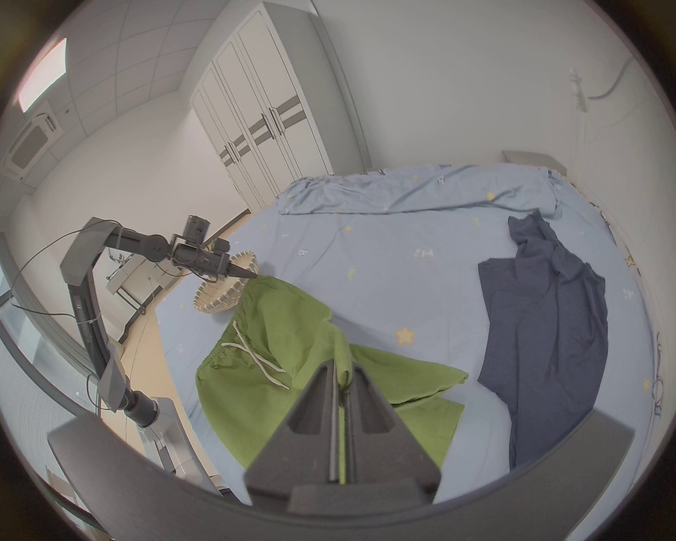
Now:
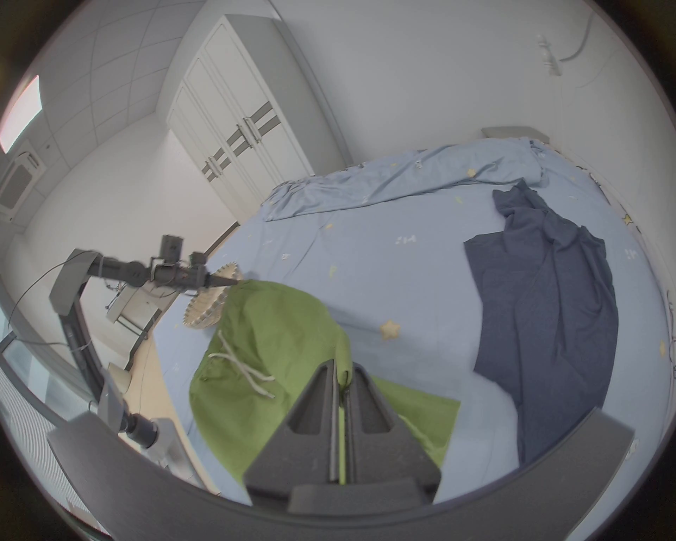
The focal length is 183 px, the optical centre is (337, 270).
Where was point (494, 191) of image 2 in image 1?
[510, 218]
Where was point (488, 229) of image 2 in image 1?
[501, 254]
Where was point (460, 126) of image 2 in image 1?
[482, 145]
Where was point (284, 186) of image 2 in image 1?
[302, 181]
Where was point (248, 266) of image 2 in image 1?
[263, 256]
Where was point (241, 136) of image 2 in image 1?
[264, 126]
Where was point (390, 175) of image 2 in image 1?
[412, 187]
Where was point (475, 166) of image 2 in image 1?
[495, 190]
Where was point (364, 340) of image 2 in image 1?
[379, 343]
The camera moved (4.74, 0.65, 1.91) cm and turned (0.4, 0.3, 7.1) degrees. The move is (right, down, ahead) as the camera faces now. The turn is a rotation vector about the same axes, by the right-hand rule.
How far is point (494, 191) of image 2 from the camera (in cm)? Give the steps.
In image 1: (510, 218)
Lens distortion: too large to triangulate
Estimated depth ≈ 39.6 cm
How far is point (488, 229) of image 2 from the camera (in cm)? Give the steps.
In image 1: (501, 254)
Lens distortion: too large to triangulate
Estimated depth ≈ 34.5 cm
